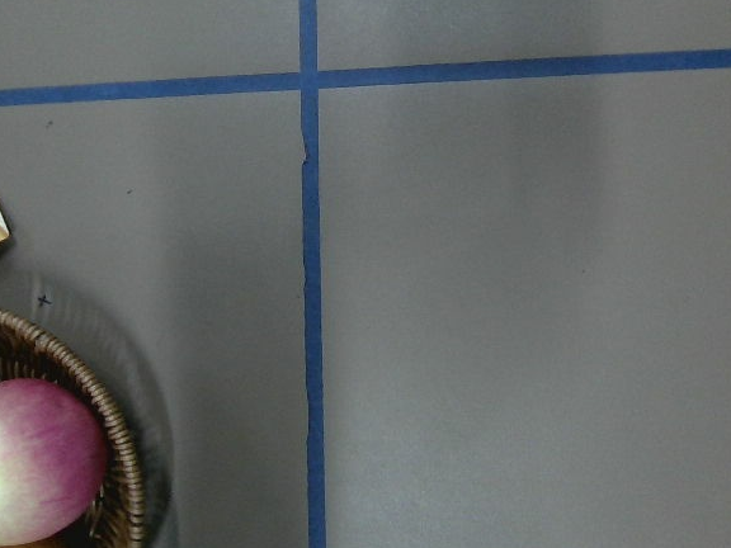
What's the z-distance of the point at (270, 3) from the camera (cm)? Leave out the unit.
33.6

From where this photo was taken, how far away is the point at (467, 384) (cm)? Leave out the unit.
32.9

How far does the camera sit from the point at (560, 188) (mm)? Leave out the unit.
322

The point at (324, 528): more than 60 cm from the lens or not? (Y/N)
N

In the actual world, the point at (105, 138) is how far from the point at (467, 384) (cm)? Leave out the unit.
25.6

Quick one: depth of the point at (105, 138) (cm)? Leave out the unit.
34.7

